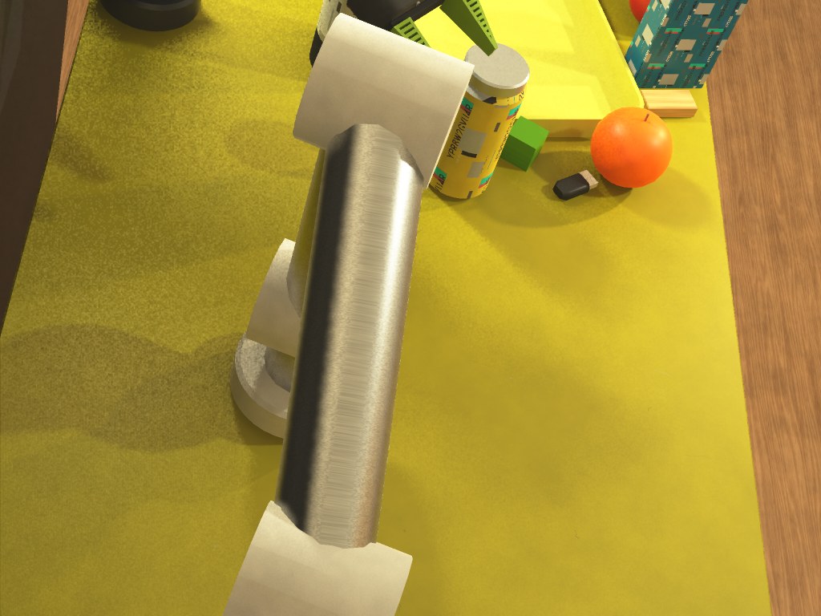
depth to the spot at (62, 587): 116 centimeters
the block at pixel (669, 103) z-depth: 167 centimeters
the jar at pixel (482, 122) vs the spot at (650, 85) farther: the spot at (650, 85)
the jar at pixel (482, 122) ↔ the cube at pixel (523, 143) distance: 12 centimeters
